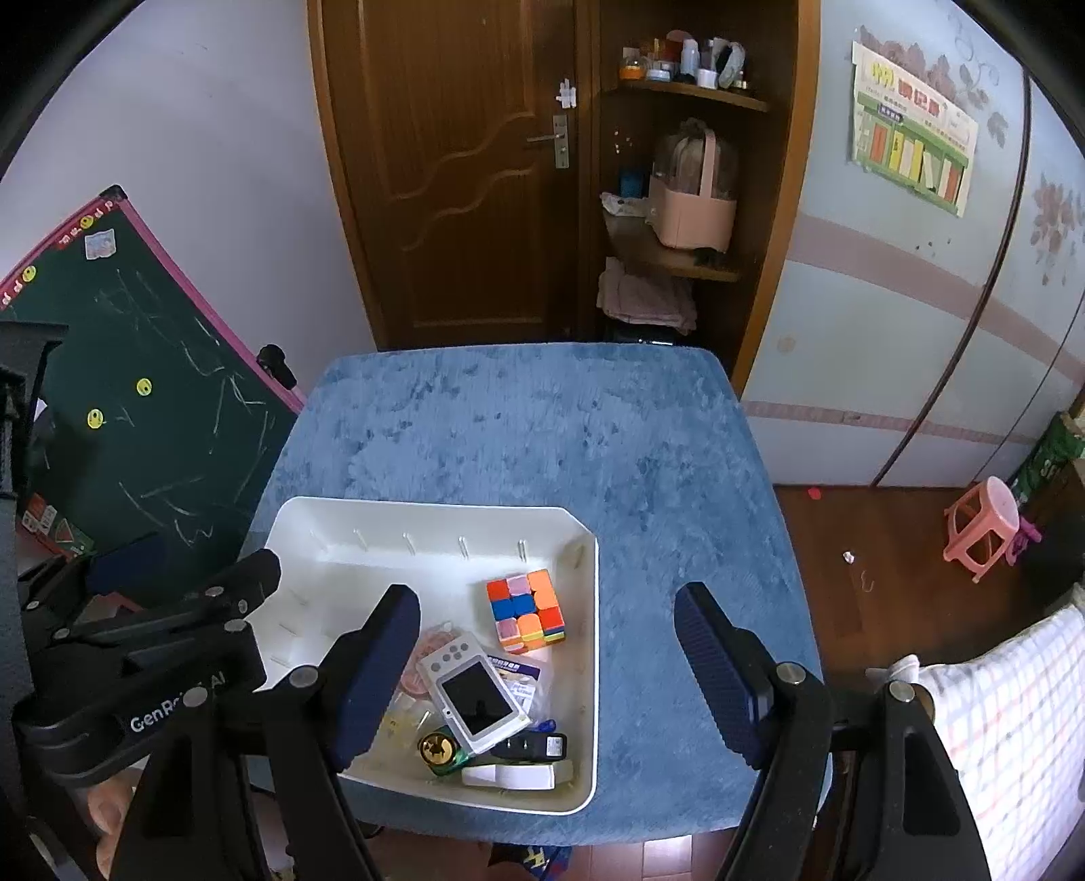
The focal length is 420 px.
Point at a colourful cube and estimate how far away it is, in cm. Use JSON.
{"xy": [525, 607], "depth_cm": 33.2}
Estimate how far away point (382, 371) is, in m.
0.622
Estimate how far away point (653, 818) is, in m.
0.258
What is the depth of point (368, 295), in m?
1.412
